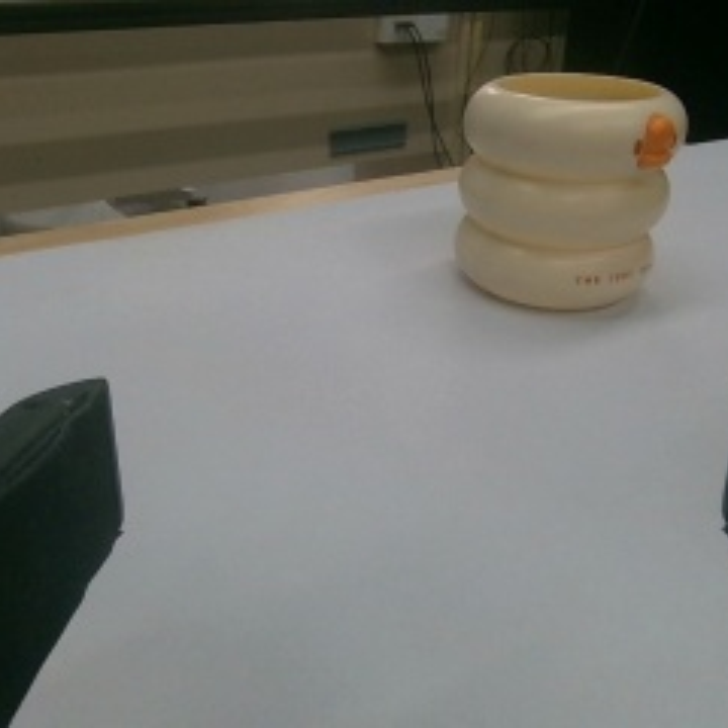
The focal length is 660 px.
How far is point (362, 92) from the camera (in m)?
1.552
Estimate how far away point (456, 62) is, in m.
1.608
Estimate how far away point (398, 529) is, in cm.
20.7
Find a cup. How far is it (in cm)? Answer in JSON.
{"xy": [571, 189], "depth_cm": 29.4}
